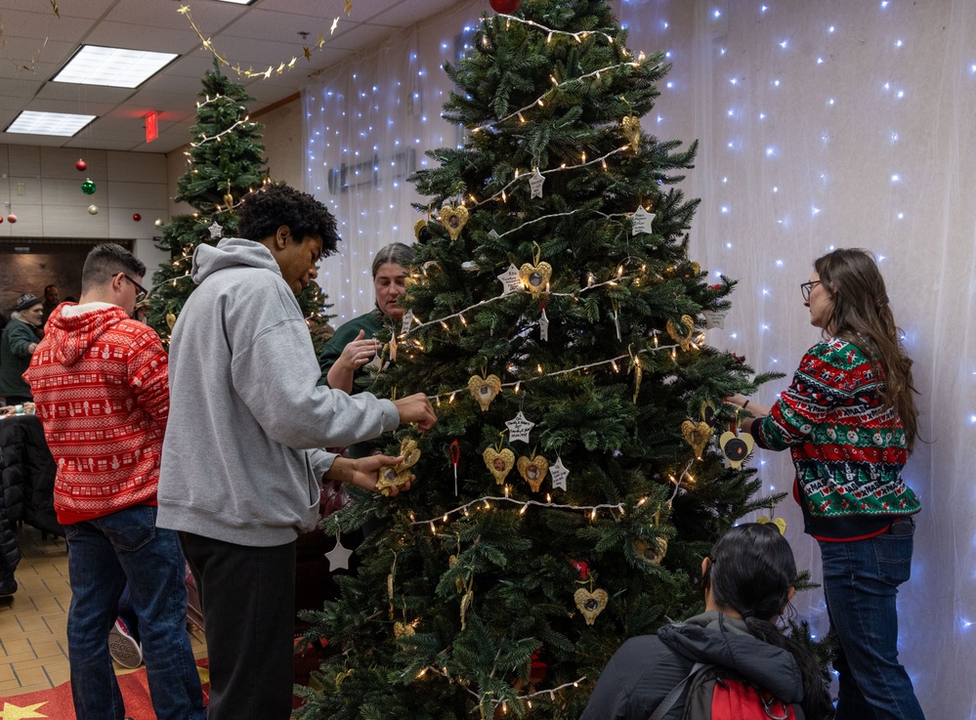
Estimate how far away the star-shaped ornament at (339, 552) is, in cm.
247.3
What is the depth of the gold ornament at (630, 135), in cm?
213.1
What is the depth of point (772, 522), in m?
2.242
